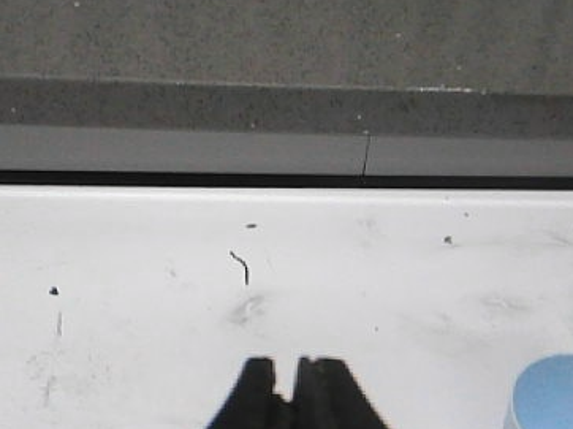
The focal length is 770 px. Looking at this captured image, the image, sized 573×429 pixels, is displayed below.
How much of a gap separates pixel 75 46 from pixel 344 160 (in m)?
0.22

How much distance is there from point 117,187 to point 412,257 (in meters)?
0.23

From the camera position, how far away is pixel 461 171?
0.62m

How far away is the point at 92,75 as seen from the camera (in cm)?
54.5

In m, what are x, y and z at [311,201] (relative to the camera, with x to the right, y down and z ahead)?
(0.019, -0.010, 0.600)

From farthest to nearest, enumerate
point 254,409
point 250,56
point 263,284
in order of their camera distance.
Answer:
point 250,56
point 263,284
point 254,409

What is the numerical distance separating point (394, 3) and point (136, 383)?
38.3cm

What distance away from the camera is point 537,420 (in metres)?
0.42

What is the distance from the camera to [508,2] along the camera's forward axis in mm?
670

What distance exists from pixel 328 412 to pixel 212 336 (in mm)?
402

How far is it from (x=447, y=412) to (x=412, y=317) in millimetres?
75

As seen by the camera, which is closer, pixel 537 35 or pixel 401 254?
pixel 401 254

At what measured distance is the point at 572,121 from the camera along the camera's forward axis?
0.58m

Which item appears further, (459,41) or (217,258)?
(459,41)

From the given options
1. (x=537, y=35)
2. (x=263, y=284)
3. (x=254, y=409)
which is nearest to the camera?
(x=254, y=409)

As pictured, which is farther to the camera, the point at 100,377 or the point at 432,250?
the point at 432,250

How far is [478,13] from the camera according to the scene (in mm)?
651

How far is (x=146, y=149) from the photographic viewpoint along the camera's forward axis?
58.8 cm

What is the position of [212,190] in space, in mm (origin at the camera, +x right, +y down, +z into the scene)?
(-57, -18, 604)

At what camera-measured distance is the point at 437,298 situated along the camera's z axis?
1.733 feet

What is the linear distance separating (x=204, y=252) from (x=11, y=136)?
16.6cm

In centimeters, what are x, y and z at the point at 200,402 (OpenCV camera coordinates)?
(-5.1, 11.1, 45.5)

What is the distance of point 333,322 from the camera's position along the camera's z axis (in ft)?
1.67
